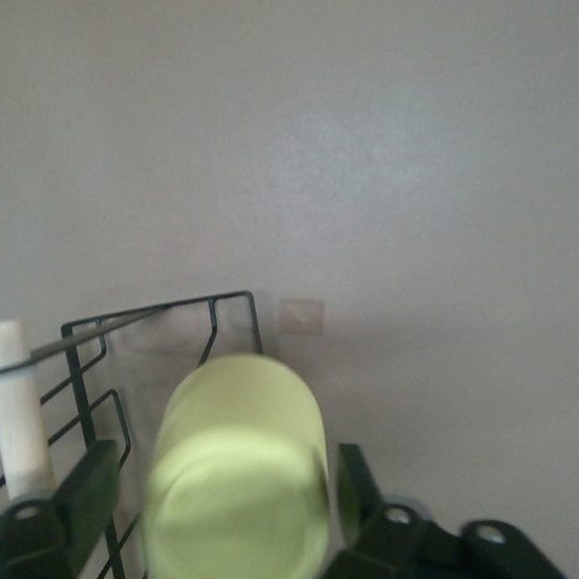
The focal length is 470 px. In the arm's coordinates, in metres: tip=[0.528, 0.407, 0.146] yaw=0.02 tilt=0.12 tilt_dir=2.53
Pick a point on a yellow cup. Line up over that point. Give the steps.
Yellow cup: at (235, 501)
Going straight down, the gripper lands at: (230, 461)
Error right in the image ≈ 0.008 m
Error up in the image ≈ 0.006 m (measured parallel to the ground, though from here the point appears below the landing spot)
Image right, in the arm's axes = (cos(yaw), sin(yaw)) = (cos(0.02), sin(0.02)) = (1.000, 0.020)
Image up, in the arm's axes = (-sin(yaw), cos(yaw)) = (-0.020, 1.000)
Move = error right * image right + error up * image up = 0.008 * (1.000, 0.020) + 0.006 * (-0.020, 1.000) = (0.008, 0.006) m
Target = tip + move = (0.528, 0.407) + (0.008, 0.006) = (0.536, 0.413) m
Length of the move = sqrt(0.008^2 + 0.006^2) = 0.010 m
Lined up already (within 0.02 m)? 0.010 < 0.02, so yes
